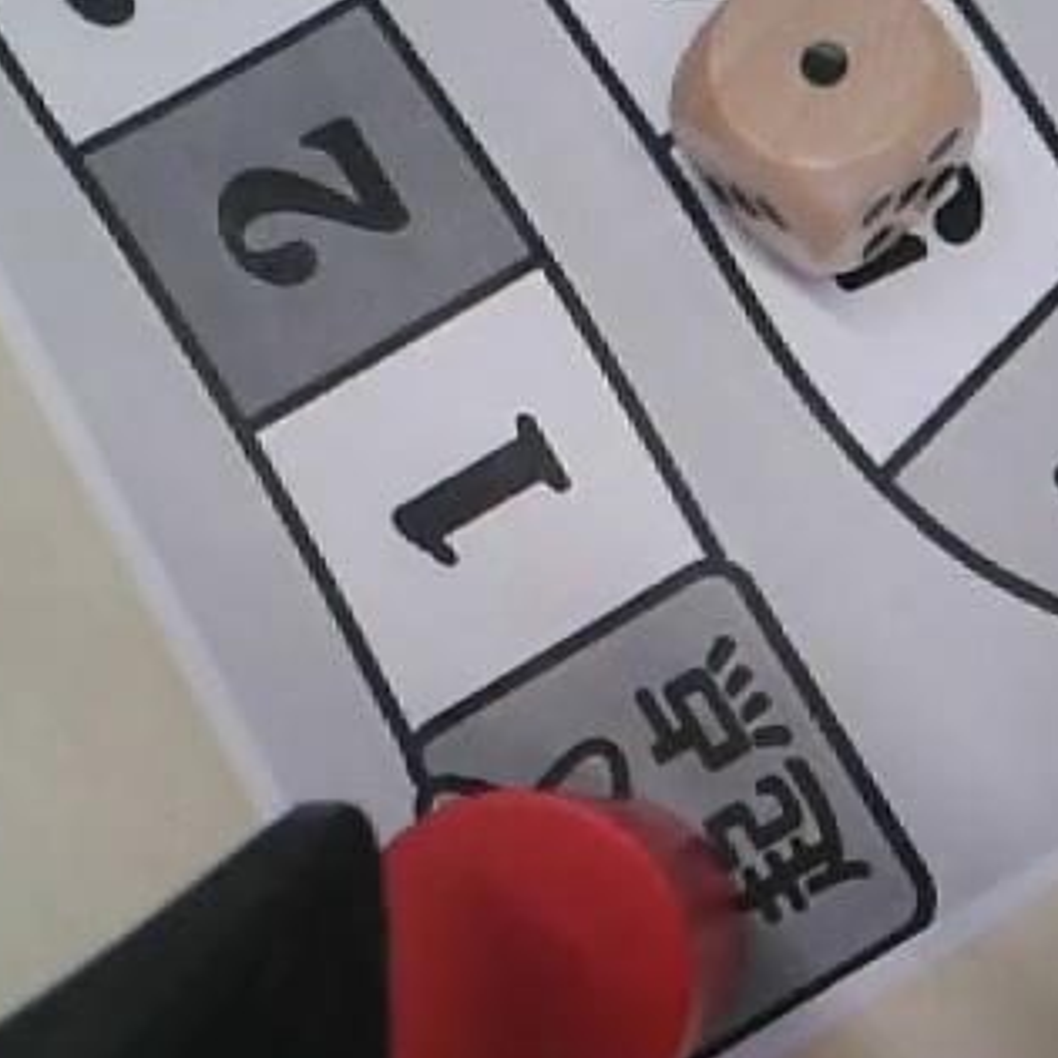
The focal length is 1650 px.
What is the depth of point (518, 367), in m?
0.22
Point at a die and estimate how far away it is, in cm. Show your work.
Pixel: (827, 95)
Opposite edges: (722, 3), (928, 209)
Size in pixels = √((928 − 722)² + (209 − 3)²) = 291 px
True size ≈ 3.7 cm
Depth = focal length × true size ÷ size in pixels = 1650 × 3.7 ÷ 291 = 21.0 cm
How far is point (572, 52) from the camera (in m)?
0.23
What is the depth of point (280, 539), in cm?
21.8
